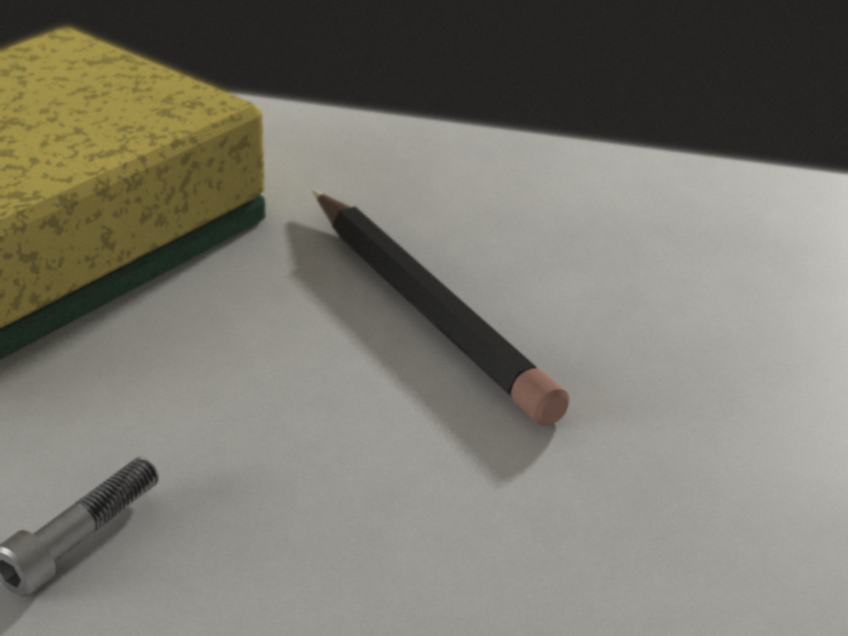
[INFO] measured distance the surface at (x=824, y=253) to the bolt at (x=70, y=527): 18.0 centimetres
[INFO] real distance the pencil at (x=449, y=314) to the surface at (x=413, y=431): 3.1 centimetres
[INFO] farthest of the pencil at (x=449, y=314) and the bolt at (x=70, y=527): the pencil
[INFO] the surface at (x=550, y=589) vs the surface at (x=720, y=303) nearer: the surface at (x=550, y=589)
